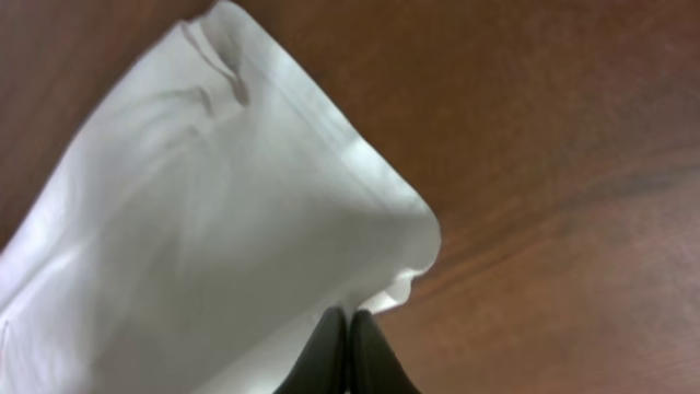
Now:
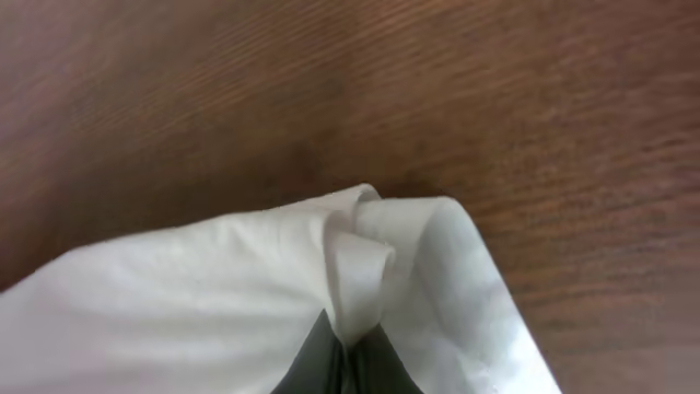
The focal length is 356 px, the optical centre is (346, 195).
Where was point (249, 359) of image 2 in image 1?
[197, 119]
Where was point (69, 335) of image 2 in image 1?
[114, 170]
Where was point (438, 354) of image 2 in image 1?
[262, 66]
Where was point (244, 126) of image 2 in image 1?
[158, 16]
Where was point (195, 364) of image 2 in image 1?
[176, 139]
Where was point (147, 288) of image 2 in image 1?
[142, 118]
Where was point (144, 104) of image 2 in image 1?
[106, 32]
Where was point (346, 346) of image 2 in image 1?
on the gripper
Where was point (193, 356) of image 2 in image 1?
[173, 136]
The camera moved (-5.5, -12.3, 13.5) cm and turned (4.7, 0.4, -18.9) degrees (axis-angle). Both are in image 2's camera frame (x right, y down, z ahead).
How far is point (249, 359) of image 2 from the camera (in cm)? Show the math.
Same point in image 1: (197, 119)
Lens distortion: small
Without the rotation = (197, 119) rotated by (-4.7, -0.4, 18.9) degrees = (224, 105)
Disparity in y = 105 - 359 = -254 px
Pixels from centre = 105 - 195 = -90 px
Depth = (focal length * move down - pixels from centre * move ahead) / disparity = (356 * (-12.3) - (-90) * 13.5) / (-254) = (-4378.8 - (-1215)) / (-254) = -3163.8 / (-254) = 12.5 cm
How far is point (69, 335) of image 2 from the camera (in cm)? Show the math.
Same point in image 1: (114, 170)
Lens distortion: small
Without the rotation = (114, 170) rotated by (-4.7, -0.4, 18.9) degrees = (129, 125)
Disparity in y = 125 - 335 = -210 px
Pixels from centre = 125 - 195 = -70 px
Depth = (focal length * move down - pixels from centre * move ahead) / disparity = (356 * (-12.3) - (-70) * 13.5) / (-210) = (-4378.8 - (-945)) / (-210) = -3433.8 / (-210) = 16.4 cm
